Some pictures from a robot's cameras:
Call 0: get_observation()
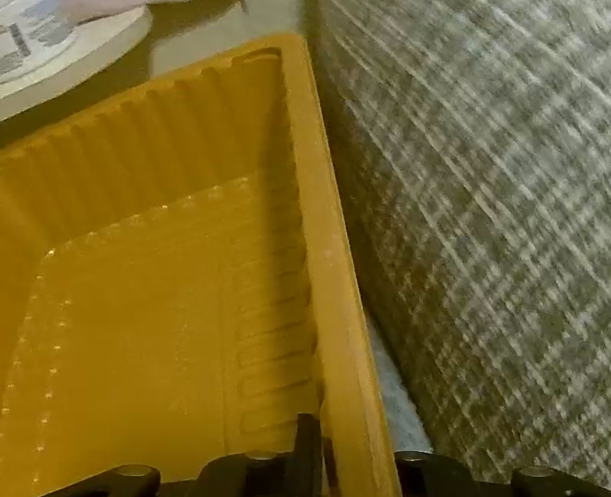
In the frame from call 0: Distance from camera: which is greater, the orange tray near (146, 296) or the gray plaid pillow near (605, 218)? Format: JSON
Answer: {"estimate": "orange tray"}
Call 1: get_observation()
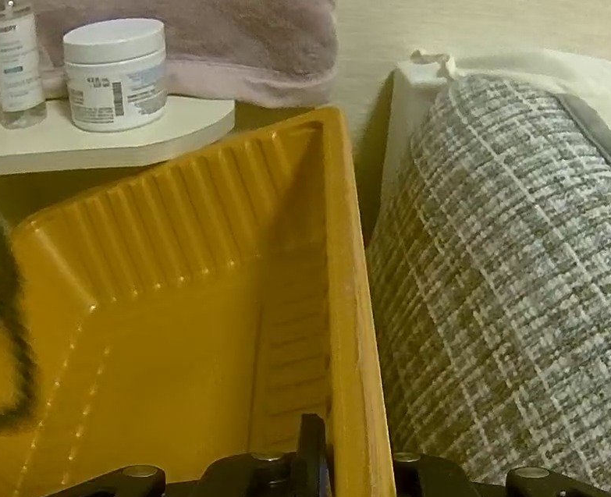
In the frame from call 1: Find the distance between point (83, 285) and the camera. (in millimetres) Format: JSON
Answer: {"estimate_mm": 307}
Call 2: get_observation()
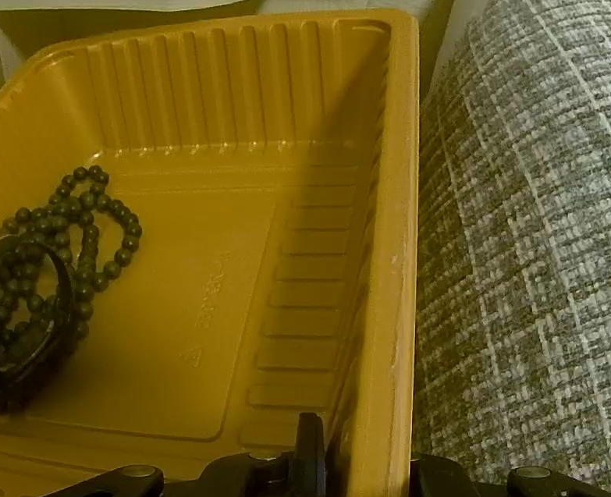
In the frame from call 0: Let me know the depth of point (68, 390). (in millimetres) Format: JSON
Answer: {"estimate_mm": 226}
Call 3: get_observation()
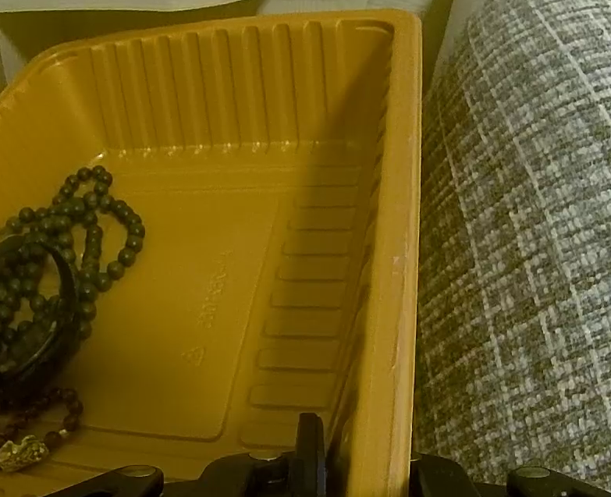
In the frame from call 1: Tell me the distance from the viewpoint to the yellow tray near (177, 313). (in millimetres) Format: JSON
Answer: {"estimate_mm": 284}
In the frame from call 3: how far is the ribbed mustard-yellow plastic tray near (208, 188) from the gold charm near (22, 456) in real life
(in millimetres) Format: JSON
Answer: {"estimate_mm": 154}
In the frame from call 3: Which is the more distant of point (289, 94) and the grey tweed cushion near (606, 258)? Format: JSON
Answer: {"estimate": "point (289, 94)"}
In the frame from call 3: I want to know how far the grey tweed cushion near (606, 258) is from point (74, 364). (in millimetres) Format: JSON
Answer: {"estimate_mm": 195}
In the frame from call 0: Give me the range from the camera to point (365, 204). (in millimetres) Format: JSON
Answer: {"estimate_mm": 220}
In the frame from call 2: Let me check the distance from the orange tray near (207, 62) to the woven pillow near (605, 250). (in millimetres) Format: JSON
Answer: {"estimate_mm": 207}
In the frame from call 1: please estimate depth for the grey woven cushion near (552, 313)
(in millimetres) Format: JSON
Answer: {"estimate_mm": 197}
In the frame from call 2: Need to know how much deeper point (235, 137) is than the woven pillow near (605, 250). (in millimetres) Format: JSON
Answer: {"estimate_mm": 141}
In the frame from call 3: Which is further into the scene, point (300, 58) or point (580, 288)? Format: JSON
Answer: {"estimate": "point (300, 58)"}
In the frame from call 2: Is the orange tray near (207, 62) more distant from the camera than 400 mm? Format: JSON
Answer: {"estimate": false}
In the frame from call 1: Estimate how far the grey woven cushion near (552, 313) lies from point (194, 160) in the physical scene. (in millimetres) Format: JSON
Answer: {"estimate_mm": 178}
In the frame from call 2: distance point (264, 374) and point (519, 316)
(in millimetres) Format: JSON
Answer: {"estimate_mm": 90}
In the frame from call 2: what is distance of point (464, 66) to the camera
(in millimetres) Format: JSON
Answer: {"estimate_mm": 241}
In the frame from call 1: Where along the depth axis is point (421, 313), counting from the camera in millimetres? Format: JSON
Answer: {"estimate_mm": 252}
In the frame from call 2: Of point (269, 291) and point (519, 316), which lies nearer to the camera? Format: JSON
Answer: {"estimate": "point (519, 316)"}
